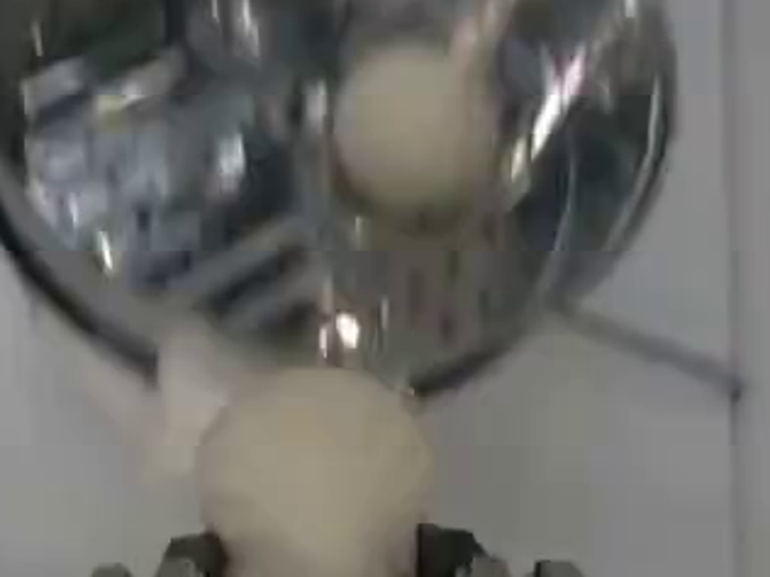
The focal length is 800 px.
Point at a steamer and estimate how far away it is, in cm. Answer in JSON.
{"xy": [108, 193], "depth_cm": 33.5}
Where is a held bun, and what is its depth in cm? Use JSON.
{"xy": [310, 473], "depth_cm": 18.4}
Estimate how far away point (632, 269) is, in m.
0.55
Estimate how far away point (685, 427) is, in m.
0.51
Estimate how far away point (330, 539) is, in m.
0.18
